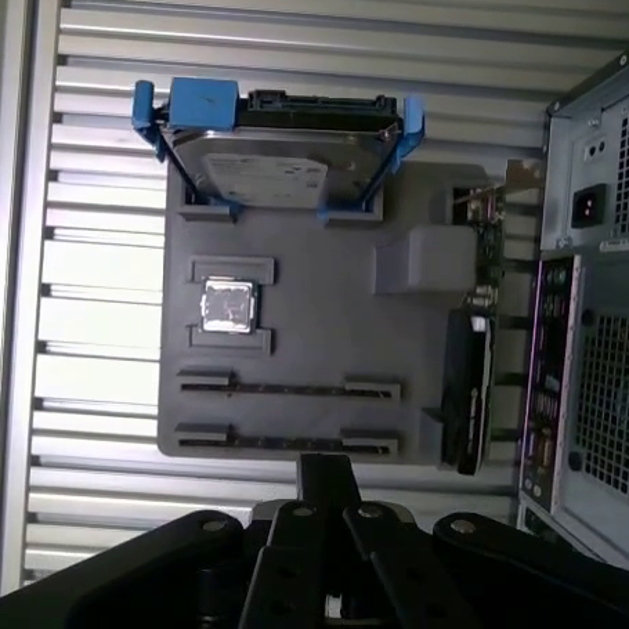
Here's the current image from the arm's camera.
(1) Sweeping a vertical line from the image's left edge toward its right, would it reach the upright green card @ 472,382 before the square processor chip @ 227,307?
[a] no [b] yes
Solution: a
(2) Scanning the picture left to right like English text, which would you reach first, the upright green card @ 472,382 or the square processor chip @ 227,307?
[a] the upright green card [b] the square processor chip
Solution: b
